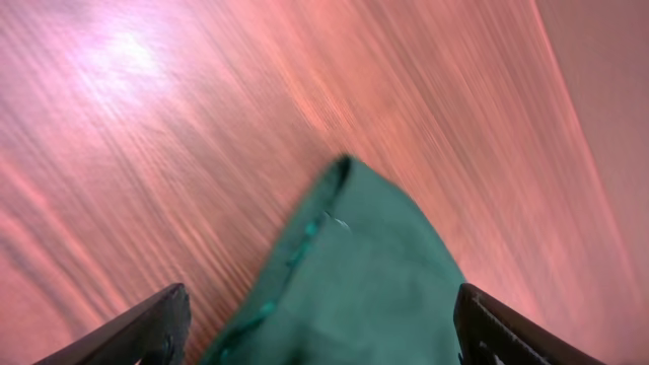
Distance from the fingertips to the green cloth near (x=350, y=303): 0.227 m.
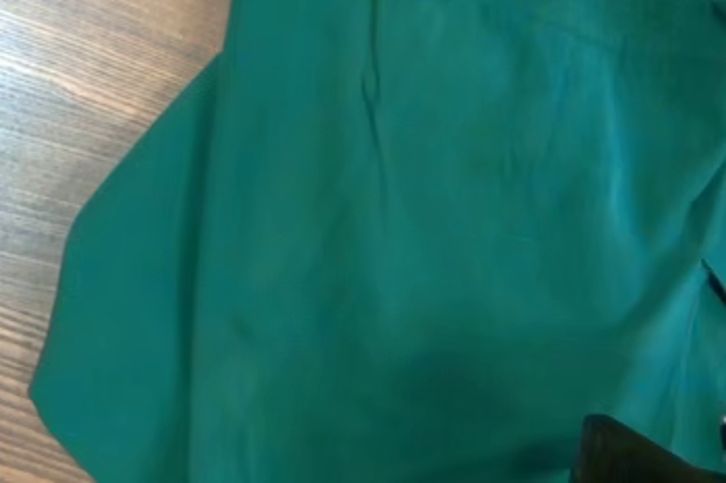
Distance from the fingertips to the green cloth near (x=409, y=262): 0.324 m.
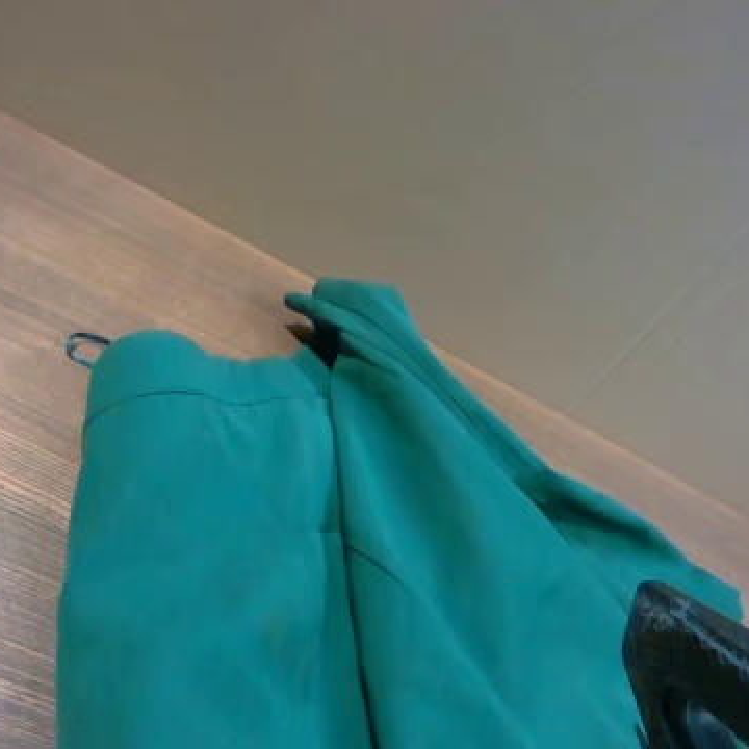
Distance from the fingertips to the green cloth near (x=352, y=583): 0.227 m.
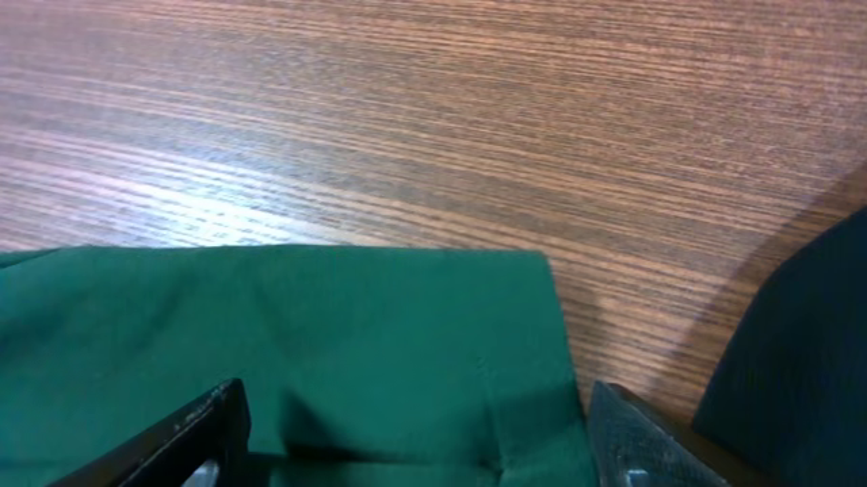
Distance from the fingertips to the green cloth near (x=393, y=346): 0.022 m.
